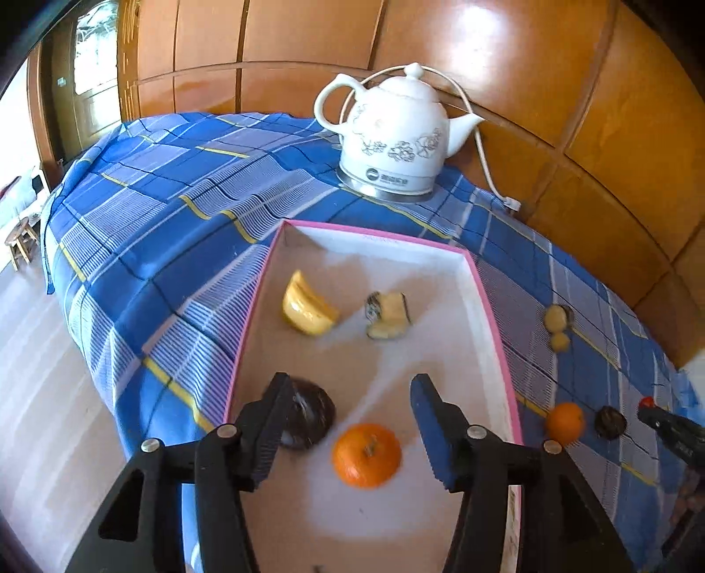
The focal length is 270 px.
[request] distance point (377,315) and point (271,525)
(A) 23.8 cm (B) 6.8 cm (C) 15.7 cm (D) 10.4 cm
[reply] (C) 15.7 cm
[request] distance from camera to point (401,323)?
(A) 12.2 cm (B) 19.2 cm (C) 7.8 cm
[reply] (B) 19.2 cm
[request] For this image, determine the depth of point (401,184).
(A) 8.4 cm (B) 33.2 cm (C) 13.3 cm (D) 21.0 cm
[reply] (B) 33.2 cm
